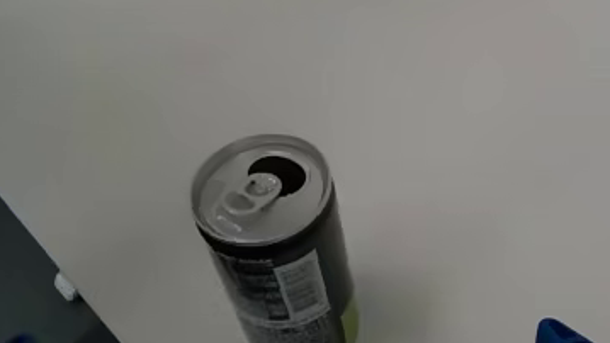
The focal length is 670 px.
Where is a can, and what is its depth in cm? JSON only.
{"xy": [274, 255], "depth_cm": 23.1}
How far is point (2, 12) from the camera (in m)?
0.574
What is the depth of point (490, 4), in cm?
46.2
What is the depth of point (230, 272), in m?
0.245
